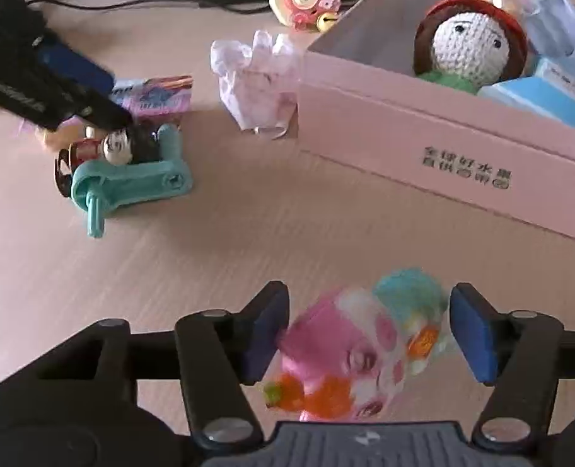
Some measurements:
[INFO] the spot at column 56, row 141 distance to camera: 25.8 centimeters
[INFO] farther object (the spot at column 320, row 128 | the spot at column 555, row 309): The spot at column 320, row 128
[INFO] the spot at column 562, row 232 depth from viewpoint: 23.1 centimeters
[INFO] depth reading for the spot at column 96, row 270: 23.4 centimeters
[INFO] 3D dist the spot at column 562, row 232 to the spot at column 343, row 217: 12.5 centimeters
